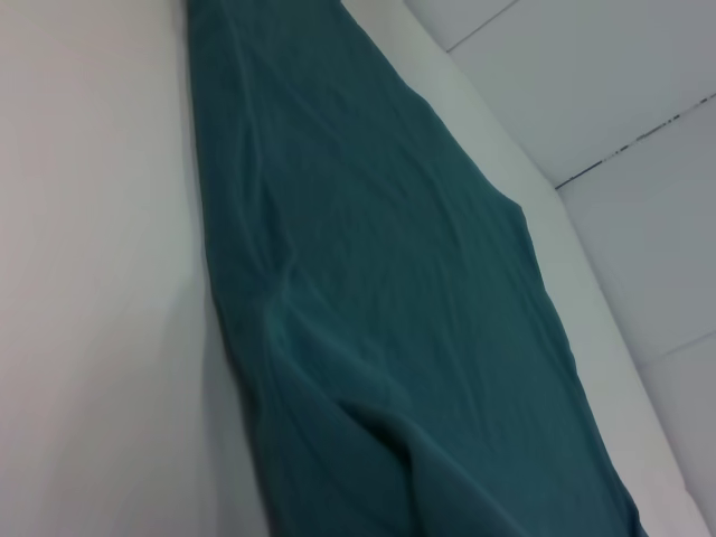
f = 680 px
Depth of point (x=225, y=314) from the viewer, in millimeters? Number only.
270

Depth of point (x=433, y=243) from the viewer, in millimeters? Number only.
532

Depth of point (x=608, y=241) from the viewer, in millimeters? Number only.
1138

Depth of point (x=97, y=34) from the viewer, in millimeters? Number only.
300

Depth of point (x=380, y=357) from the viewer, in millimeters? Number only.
358

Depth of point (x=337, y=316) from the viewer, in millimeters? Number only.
341

